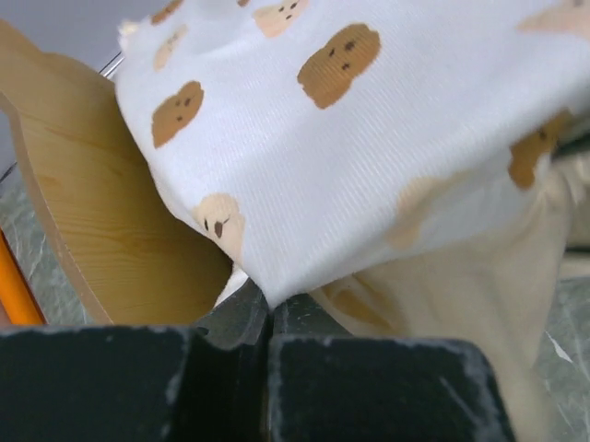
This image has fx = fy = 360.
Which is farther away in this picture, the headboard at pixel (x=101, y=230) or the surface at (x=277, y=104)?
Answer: headboard at pixel (x=101, y=230)
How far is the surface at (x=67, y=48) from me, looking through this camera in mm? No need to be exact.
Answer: 460
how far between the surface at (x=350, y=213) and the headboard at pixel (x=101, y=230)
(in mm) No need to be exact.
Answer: 178
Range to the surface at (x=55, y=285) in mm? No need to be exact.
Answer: 505
